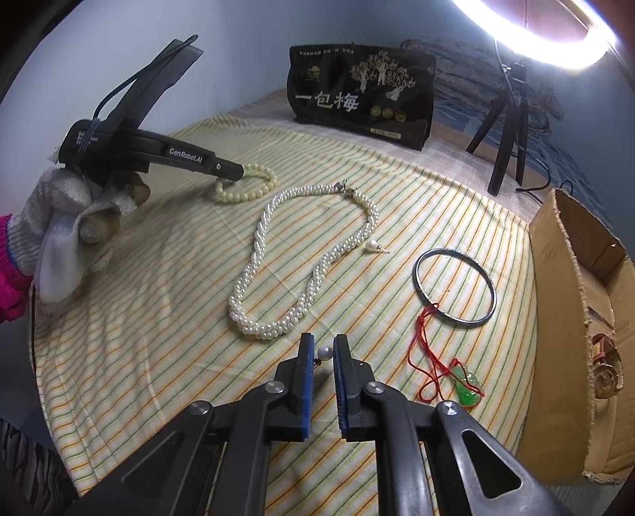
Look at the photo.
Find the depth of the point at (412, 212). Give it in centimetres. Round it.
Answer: 21 centimetres.
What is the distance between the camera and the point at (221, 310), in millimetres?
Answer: 153 millimetres.
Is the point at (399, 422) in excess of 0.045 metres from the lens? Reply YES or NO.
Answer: YES.
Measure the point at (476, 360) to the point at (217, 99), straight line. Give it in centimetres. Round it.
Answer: 62 centimetres.
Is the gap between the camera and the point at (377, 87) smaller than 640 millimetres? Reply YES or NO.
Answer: YES.
